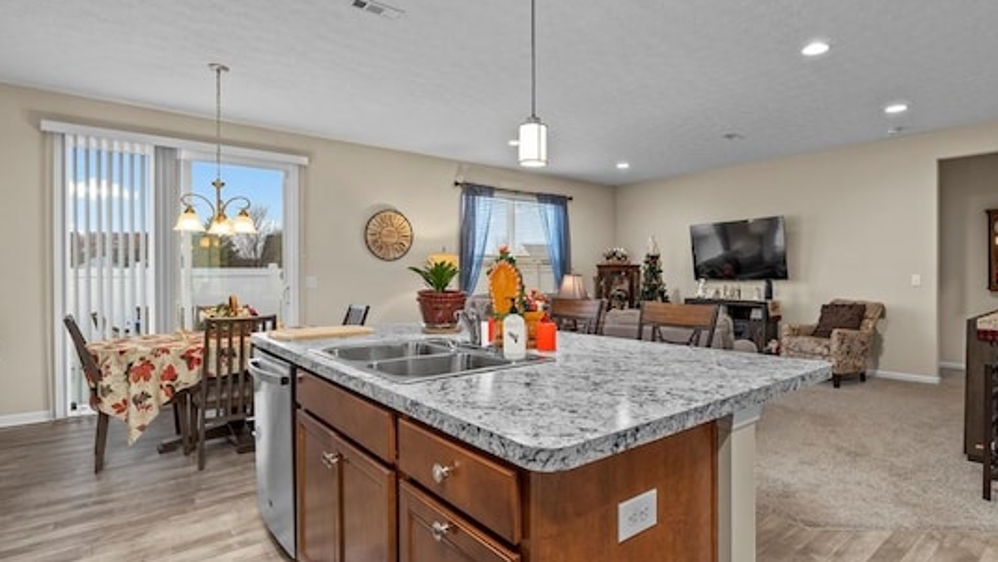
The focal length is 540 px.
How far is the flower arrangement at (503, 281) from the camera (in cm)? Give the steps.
Edges: (500, 248), (510, 311)
Real size ≈ 22.5 cm
Apparent size = √((510 - 500)² + (311 - 248)²) = 64 px
Distance from the camera = focal length × real size / apparent size = 540 × 22.5 / 64 = 189.8 cm
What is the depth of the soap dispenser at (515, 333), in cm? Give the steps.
Edges: (514, 299), (514, 360)
Real size ≈ 20.9 cm
Apparent size = 360 - 299 = 61 px
Distance from the camera = focal length × real size / apparent size = 540 × 20.9 / 61 = 185.0 cm
